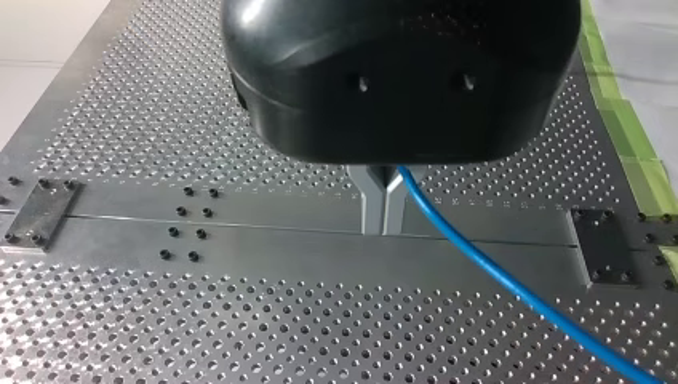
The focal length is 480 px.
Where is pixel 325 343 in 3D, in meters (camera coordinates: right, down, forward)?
(-0.018, 0.129, 0.462)

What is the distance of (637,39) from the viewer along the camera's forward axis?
0.81 m

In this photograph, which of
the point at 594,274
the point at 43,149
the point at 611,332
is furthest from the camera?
the point at 43,149

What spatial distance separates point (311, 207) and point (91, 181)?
267mm

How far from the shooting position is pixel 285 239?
53.6 cm

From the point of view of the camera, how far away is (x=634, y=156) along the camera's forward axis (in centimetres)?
62.7

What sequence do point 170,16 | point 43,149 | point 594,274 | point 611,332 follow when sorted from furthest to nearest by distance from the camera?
point 170,16 > point 43,149 > point 594,274 > point 611,332

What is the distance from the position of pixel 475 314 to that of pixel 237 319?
0.23m

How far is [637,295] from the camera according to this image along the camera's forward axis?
49.8 cm

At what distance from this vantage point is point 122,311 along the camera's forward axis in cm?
48.0

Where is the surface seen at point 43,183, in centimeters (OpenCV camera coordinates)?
(-35.5, -2.8, 57.6)

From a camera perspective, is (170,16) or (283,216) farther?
(170,16)

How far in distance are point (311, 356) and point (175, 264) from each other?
0.583 feet

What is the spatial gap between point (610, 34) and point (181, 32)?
0.71m

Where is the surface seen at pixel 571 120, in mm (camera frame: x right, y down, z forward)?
(312, -119, 670)

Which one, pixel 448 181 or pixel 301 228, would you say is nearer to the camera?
pixel 301 228

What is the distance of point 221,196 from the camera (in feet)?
1.89

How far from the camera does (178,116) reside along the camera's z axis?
0.67 m

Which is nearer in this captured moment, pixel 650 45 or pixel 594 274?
pixel 594 274

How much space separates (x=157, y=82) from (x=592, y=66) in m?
0.66

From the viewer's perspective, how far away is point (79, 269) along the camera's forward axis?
50.9 centimetres

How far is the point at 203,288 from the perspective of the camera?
0.50m

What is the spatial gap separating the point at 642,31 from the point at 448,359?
71.7 cm
